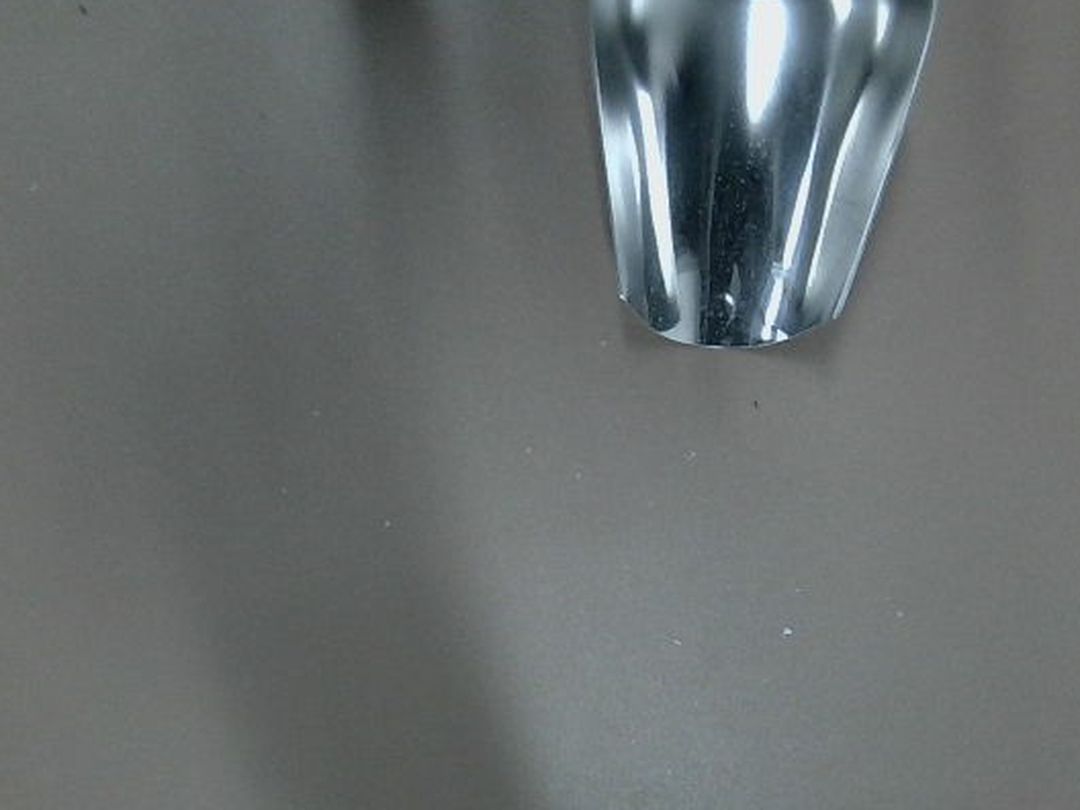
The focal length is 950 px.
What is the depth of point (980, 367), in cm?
31.7
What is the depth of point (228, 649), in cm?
32.6
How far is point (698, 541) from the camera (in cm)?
32.3
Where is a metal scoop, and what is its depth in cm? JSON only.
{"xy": [753, 93], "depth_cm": 28.2}
